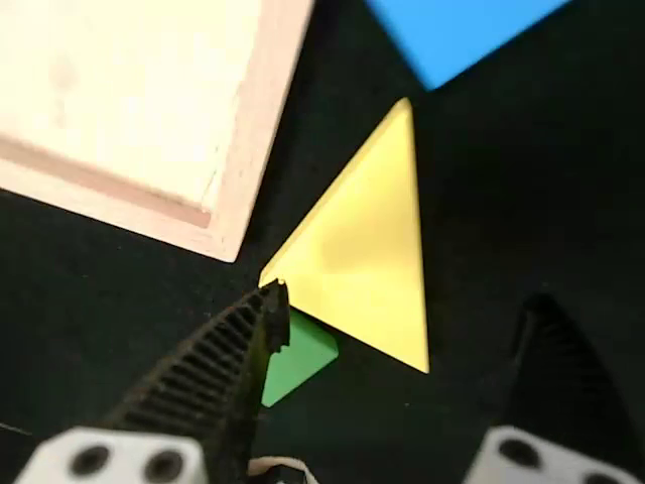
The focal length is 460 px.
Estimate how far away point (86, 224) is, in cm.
14.6
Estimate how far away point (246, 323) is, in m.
0.111
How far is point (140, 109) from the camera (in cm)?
12.0
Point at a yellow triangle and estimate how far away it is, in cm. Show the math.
Location: (369, 262)
Opposite edges: (284, 243), (421, 235)
Apparent size = √((421 − 284)² + (243 − 235)²) = 137 px
Actual size ≈ 4.2 cm
Depth = focal length × actual size ÷ apparent size = 460 × 4.2 ÷ 137 = 14.1 cm
